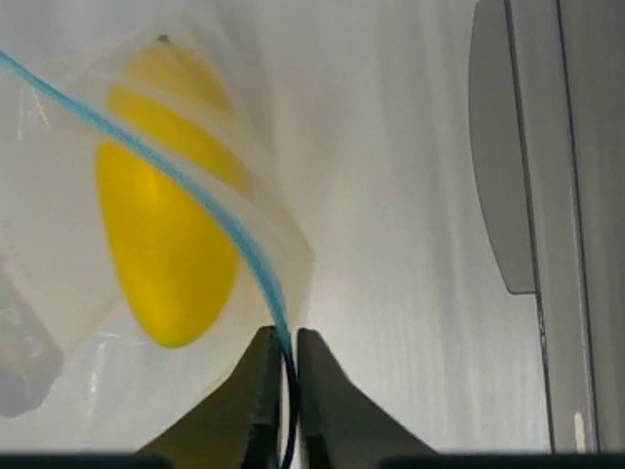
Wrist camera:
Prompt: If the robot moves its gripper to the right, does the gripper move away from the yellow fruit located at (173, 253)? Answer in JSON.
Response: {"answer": true}

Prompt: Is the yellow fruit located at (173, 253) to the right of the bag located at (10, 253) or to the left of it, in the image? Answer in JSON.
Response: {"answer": "right"}

